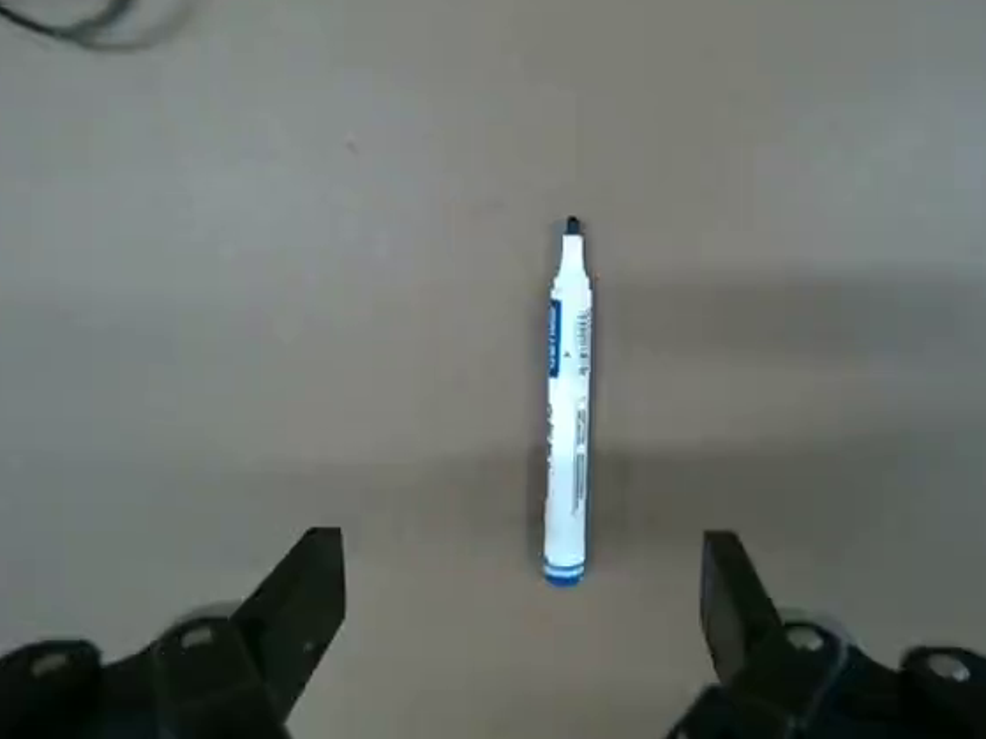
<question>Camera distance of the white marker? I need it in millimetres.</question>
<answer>253 mm</answer>
